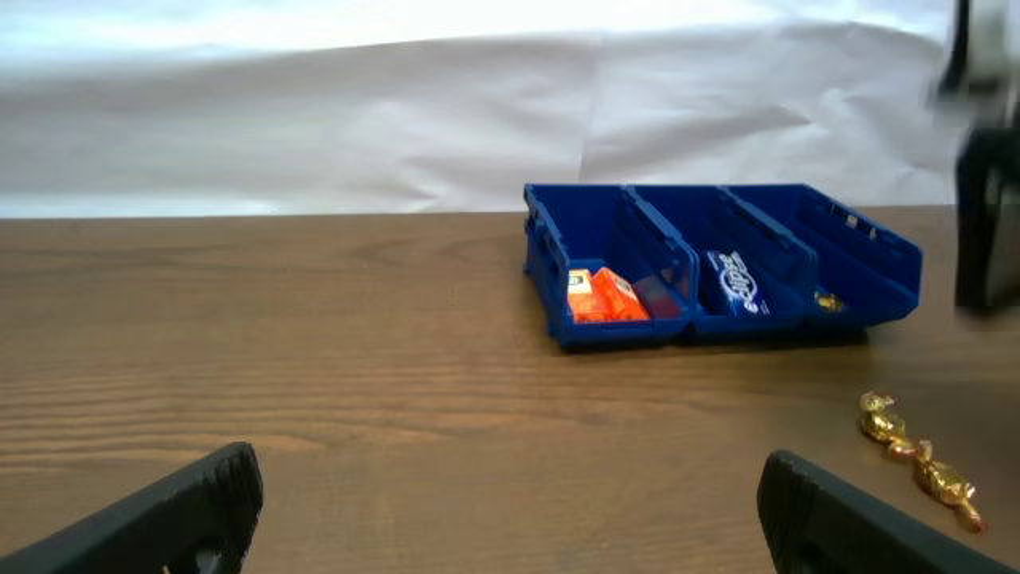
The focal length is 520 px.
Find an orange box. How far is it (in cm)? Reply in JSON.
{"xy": [611, 284], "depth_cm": 42.3}
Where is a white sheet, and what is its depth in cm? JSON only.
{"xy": [243, 106], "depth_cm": 52.4}
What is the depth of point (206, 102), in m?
0.520
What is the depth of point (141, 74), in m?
0.500
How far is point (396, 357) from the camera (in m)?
0.388
